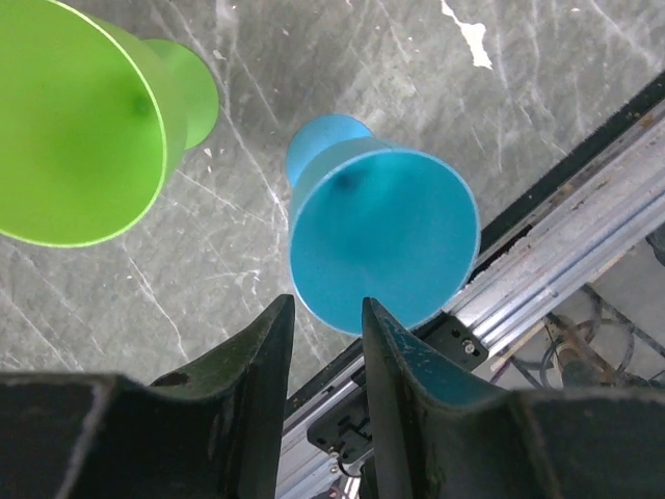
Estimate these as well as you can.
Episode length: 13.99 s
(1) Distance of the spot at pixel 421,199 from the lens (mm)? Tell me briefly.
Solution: Its depth is about 206 mm.
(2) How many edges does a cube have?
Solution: A cube has 12 edges.
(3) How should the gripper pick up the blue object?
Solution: Grip its rim or side gently so that the thin wall isn't squashed.
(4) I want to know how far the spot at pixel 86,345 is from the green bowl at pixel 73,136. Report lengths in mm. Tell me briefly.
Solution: ~229 mm
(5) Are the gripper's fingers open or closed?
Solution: Partly open
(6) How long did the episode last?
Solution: The episode lasted 13.99 s.
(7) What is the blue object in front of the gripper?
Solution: A blue plastic cup or goblet
